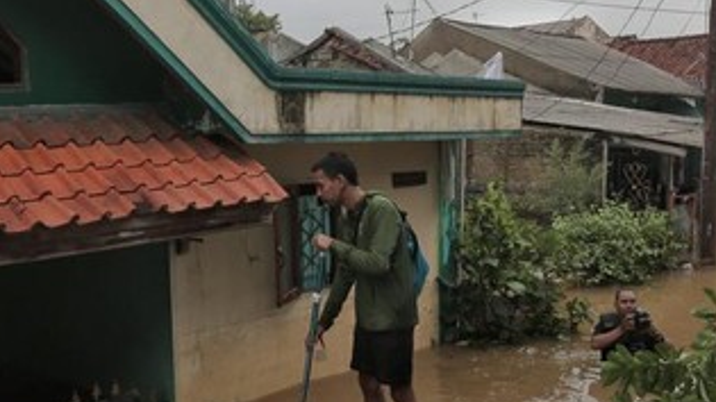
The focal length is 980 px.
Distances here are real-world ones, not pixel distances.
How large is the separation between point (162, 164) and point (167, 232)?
69 centimetres

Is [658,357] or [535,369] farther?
[535,369]

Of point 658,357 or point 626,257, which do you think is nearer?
point 658,357

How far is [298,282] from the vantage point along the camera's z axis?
10042 mm

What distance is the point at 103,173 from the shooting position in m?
7.17

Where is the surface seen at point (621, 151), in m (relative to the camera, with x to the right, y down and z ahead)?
(5.83, -1.09, 22.05)

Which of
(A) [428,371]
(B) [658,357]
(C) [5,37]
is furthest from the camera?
(A) [428,371]

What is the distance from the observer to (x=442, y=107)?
1084 cm

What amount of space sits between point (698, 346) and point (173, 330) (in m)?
5.05

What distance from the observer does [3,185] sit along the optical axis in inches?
256

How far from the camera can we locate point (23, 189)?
6553 mm

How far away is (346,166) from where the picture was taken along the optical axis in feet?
22.0

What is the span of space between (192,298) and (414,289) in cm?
296

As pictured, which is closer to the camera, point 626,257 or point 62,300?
point 62,300

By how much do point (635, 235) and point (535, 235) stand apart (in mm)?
5610

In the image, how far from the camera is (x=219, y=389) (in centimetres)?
939

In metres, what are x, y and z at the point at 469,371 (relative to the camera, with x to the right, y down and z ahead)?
(1.29, 1.98, 11.30)

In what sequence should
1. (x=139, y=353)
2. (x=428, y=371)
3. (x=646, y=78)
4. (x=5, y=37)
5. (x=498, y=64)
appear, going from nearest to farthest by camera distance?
(x=5, y=37)
(x=139, y=353)
(x=428, y=371)
(x=498, y=64)
(x=646, y=78)

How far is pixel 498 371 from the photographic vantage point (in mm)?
11334

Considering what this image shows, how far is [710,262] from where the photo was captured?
1937 cm

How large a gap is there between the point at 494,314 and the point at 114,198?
6.72 metres

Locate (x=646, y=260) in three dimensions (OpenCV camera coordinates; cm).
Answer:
(527, 110, 1807)

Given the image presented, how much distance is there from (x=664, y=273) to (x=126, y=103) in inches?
518
